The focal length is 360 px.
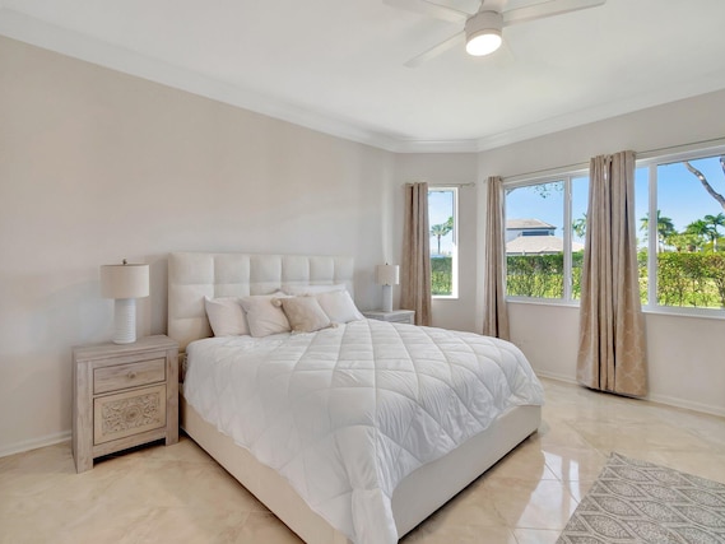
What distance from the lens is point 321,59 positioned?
276 cm

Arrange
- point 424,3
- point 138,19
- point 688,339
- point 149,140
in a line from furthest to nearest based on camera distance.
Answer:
1. point 688,339
2. point 149,140
3. point 138,19
4. point 424,3

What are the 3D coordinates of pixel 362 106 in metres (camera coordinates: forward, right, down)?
(3.63, 0.00, -1.66)

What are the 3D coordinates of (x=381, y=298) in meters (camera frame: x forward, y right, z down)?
(4.61, 0.24, 0.34)

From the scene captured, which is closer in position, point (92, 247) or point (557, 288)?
point (92, 247)

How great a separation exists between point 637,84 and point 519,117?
3.32ft

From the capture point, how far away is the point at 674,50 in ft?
8.87

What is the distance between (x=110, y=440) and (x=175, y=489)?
0.60 m

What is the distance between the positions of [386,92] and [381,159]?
1.27 meters

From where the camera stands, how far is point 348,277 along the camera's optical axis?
4.12 m

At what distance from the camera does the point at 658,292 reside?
11.5ft

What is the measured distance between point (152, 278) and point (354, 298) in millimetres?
2223

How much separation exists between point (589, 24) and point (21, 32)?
365 cm

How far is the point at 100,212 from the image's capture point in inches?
100

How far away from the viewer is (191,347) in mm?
2497

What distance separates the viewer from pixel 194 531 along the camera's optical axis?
5.33 feet

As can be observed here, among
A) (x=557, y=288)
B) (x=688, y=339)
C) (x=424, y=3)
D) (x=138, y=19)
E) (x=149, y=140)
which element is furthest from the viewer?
(x=557, y=288)

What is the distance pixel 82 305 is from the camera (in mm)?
2468

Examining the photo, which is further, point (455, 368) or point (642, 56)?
point (642, 56)

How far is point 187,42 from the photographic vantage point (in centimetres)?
252

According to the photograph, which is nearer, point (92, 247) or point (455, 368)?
point (455, 368)

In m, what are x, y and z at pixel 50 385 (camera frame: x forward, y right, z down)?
(2.36, -2.09, 0.76)

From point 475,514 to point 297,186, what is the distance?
3096 mm
